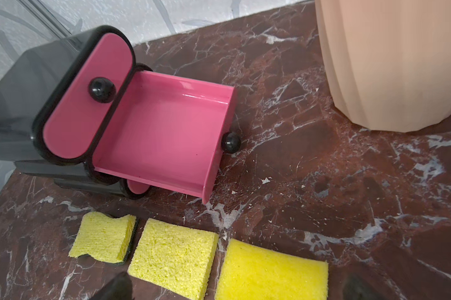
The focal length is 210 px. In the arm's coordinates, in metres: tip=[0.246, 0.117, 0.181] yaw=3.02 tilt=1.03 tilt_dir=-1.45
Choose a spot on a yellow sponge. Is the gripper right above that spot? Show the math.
Yellow sponge: pixel (272, 286)
Going straight down, the gripper lands at: (289, 287)
Gap right in the image ≈ -0.018 m
Gap up in the image ≈ 0.001 m
Image right, in the arm's axes = (cos(yaw), sin(yaw)) = (cos(3.02), sin(3.02)) = (-0.993, 0.121)
Image up, in the arm's axes = (-sin(yaw), cos(yaw)) = (-0.121, -0.993)
Move = gap right × image right + gap up × image up = -0.018 × (-0.993, 0.121) + 0.001 × (-0.121, -0.993) = (0.018, -0.003) m
Goal = tip + move = (0.246, 0.117) + (0.018, -0.003) = (0.264, 0.114) m
Distance to move = √(0.018² + (-0.003)²) = 0.018 m
Lined up (within 0.02 m)? 0.018 < 0.02, so yes
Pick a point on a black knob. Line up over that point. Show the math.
Black knob: pixel (102, 91)
Going straight down, the gripper lands at: (289, 287)
Gap right in the image ≈ -0.185 m
Gap up in the image ≈ 0.197 m
Image right, in the arm's axes = (cos(yaw), sin(yaw)) = (cos(3.02), sin(3.02)) = (-0.993, 0.121)
Image up, in the arm's axes = (-sin(yaw), cos(yaw)) = (-0.121, -0.993)
Move = gap right × image right + gap up × image up = -0.185 × (-0.993, 0.121) + 0.197 × (-0.121, -0.993) = (0.160, -0.218) m
Goal = tip + move = (0.246, 0.117) + (0.160, -0.218) = (0.406, -0.101) m
Distance to move = √(0.160² + (-0.218)²) = 0.270 m
Lined up already (within 0.02 m)? 0.270 ≥ 0.02, so no
